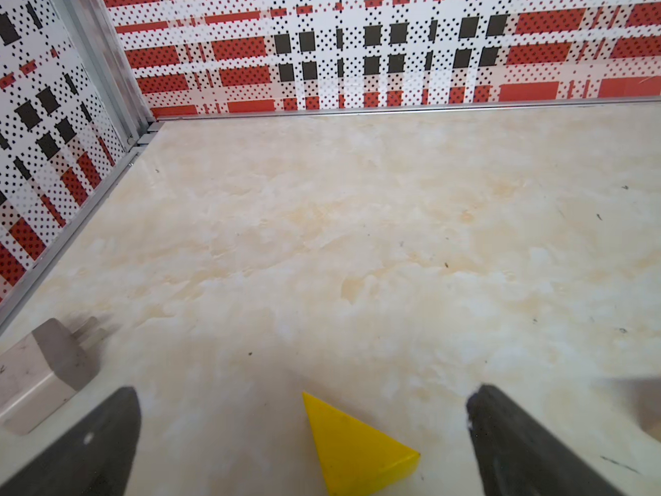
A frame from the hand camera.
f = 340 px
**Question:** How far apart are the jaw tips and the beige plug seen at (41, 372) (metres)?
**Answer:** About 0.175 m.

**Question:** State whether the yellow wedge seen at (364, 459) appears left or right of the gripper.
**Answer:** Right.

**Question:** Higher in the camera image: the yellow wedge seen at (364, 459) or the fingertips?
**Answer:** The fingertips.

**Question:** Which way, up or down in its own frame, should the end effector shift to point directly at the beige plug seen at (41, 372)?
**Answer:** Down.

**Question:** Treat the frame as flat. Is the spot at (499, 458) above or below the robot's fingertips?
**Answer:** Below.

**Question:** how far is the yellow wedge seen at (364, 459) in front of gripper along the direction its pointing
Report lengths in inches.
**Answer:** About 0.8 in.

